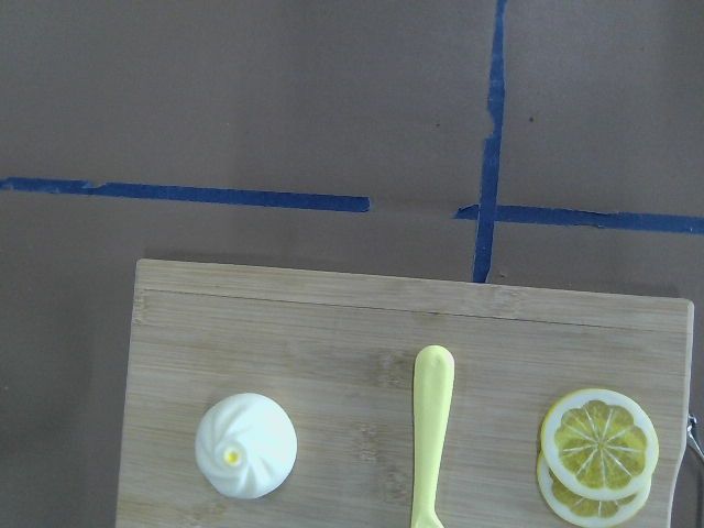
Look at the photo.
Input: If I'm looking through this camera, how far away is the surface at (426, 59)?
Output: 31.8 centimeters, roughly.
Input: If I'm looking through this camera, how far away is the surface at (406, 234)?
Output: 31.7 centimeters, roughly.
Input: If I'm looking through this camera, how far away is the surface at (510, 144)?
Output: 30.7 centimeters, roughly.
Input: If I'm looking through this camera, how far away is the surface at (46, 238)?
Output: 36.0 centimeters, roughly.
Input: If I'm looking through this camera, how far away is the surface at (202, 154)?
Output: 34.2 centimeters, roughly.
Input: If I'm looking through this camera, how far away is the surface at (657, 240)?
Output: 29.2 centimeters, roughly.
